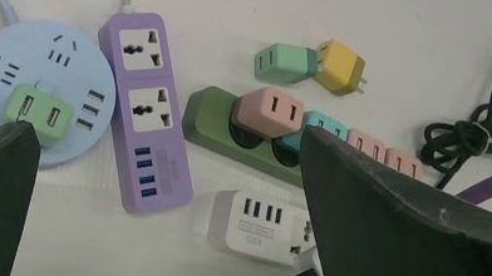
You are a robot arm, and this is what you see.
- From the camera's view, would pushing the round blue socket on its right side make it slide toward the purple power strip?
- no
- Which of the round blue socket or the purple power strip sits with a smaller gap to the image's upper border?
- the round blue socket
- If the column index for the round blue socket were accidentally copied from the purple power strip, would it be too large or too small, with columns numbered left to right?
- too large
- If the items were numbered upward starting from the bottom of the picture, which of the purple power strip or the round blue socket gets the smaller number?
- the purple power strip
